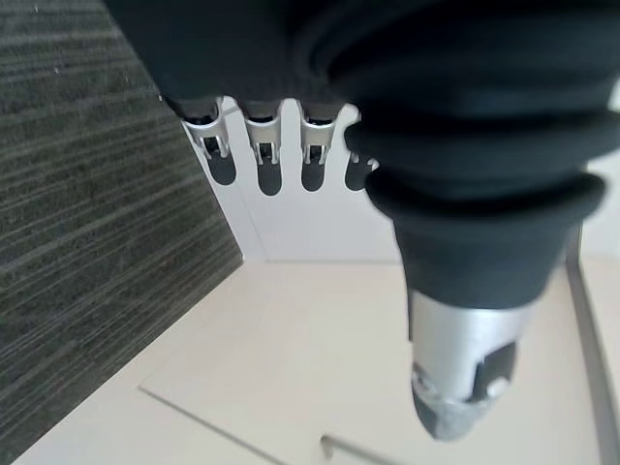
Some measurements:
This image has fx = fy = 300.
[request] I need to know which is nearer the camera, point (x=233, y=75) or point (x=110, y=253).
[reply] point (x=233, y=75)
[request] What depth would a depth sensor at the camera report for point (x=135, y=410)?
[reply] about 18.9 inches
[request] Find out if point (x=25, y=266) is farther than 9.6 inches from the camera
[reply] yep
[request] Which is nearer to us in this shot, point (x=112, y=222) or point (x=458, y=379)?
[reply] point (x=458, y=379)
[request] Estimate depth: point (x=283, y=285).
[reply] about 26.9 inches
[request] Please estimate how far point (x=458, y=379) lies from point (x=233, y=75).
[reply] about 3.4 inches
